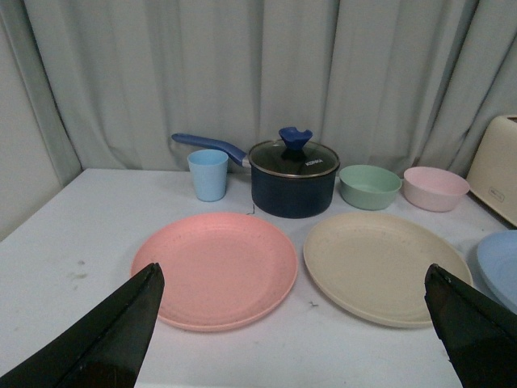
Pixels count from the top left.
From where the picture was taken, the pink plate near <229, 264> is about 46.9 cm away.
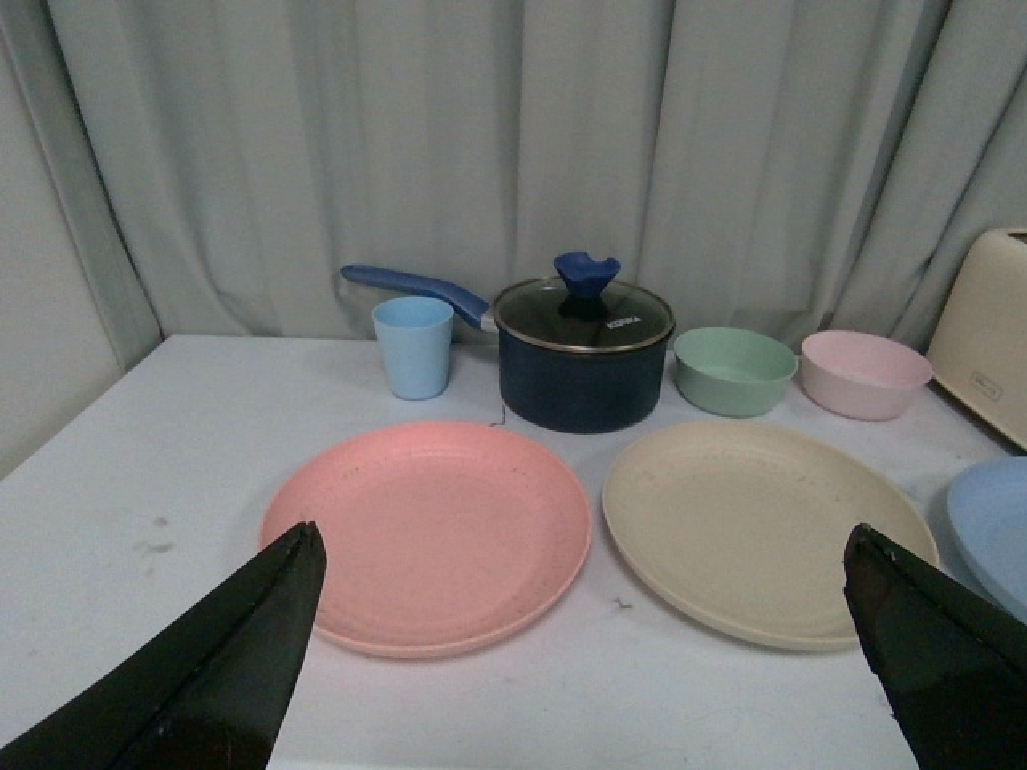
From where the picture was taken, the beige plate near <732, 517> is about 48.1 cm away.
